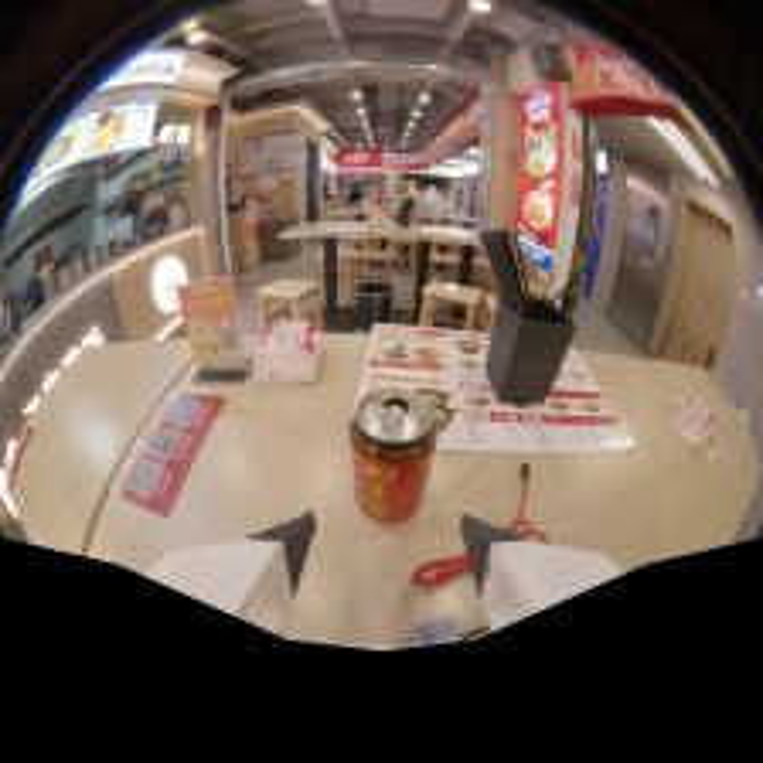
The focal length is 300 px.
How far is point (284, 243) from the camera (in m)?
3.965
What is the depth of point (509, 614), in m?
0.063
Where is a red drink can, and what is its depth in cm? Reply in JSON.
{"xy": [393, 430], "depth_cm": 19.0}
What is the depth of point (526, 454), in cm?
31.0
